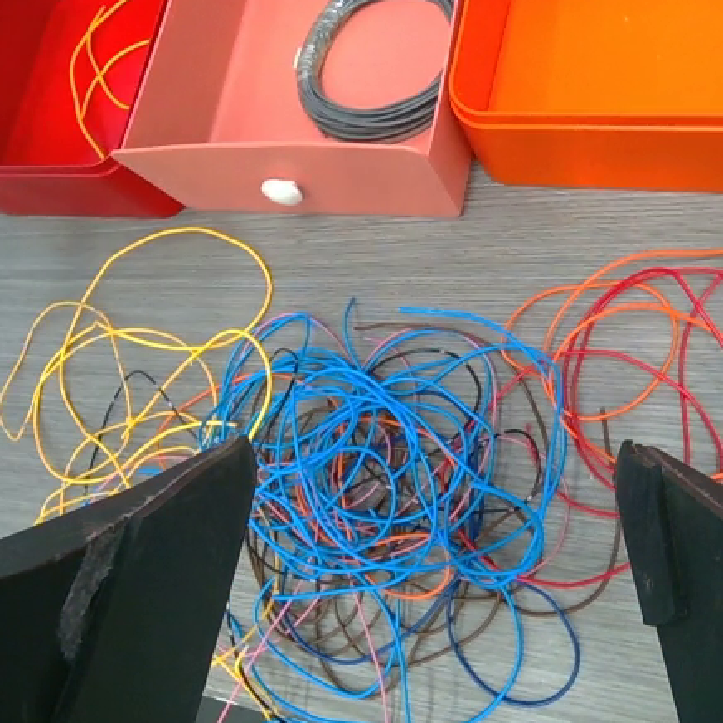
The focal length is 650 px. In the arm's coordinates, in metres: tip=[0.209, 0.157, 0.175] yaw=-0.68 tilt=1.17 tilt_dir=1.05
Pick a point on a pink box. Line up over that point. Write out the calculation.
Pink box: at (330, 163)
Spot straight below the gripper: (562, 515)
Error right in the image ≈ -0.092 m
Error up in the image ≈ 0.163 m
Image right, in the arm's axes = (cos(yaw), sin(yaw)) = (cos(-0.68), sin(-0.68)) = (0.778, -0.629)
Image up, in the arm's axes = (-sin(yaw), cos(yaw)) = (0.629, 0.778)
Move = error right * image right + error up * image up = -0.092 * (0.778, -0.629) + 0.163 * (0.629, 0.778) = (0.031, 0.185) m
New position = tip + move = (0.209, 0.157) + (0.031, 0.185) = (0.240, 0.342) m
Distance to move = sqrt(0.031^2 + 0.185^2) = 0.188 m
Lined up before the move (within 0.02 m)? 0.188 >= 0.02, so no
